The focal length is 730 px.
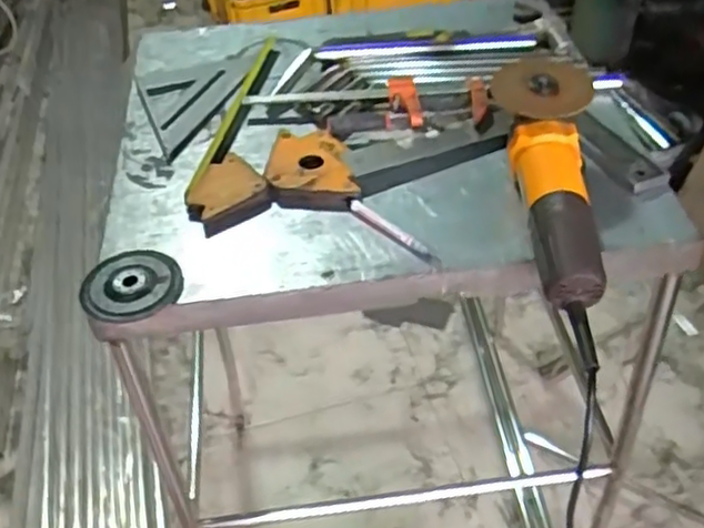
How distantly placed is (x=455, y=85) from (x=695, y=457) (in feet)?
3.160

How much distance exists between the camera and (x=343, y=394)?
1.580 metres

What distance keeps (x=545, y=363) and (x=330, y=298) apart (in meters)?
1.026

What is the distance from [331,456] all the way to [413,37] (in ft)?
2.855

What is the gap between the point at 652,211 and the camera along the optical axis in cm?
73.7

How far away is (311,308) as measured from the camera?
0.709 metres

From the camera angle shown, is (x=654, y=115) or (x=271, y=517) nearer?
(x=271, y=517)

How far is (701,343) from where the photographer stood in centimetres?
158.5

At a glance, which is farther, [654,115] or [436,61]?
[654,115]

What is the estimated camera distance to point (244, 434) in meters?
1.522

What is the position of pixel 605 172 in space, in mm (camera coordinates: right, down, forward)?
(270, -97, 773)

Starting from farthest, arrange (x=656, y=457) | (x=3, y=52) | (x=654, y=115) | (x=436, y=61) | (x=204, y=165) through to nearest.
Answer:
(x=3, y=52) > (x=654, y=115) > (x=656, y=457) > (x=436, y=61) > (x=204, y=165)

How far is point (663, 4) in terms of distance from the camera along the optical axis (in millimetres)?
1932

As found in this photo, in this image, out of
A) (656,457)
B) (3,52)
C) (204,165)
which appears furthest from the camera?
(3,52)

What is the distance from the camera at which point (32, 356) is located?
1.678 m

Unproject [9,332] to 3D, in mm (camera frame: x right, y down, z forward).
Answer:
(-812, 162, 1721)

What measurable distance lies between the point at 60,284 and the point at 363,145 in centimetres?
126.8

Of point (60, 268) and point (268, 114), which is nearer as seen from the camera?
point (268, 114)

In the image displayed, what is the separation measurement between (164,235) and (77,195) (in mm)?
1389

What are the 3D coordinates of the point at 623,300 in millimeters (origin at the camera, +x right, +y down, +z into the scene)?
(615, 82, 1646)

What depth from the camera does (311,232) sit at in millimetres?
740

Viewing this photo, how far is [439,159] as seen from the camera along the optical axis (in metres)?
0.804

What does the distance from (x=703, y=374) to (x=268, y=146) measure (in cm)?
115.0
